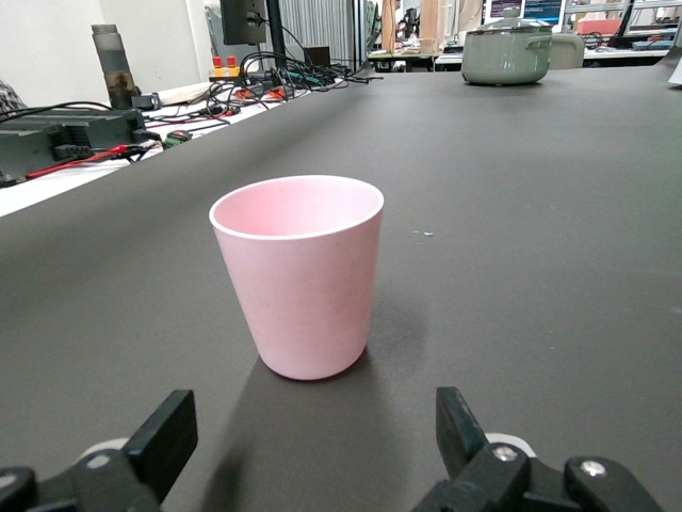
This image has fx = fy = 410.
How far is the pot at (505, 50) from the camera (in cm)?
109.7
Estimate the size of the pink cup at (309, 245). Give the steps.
Real size ≈ 10.0 cm
Opposite edges: (285, 177), (351, 364)
Size in pixels = √((351 − 285)² + (364 − 177)²) = 198 px
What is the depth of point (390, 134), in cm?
67.3
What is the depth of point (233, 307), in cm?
25.8
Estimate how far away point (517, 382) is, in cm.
19.3
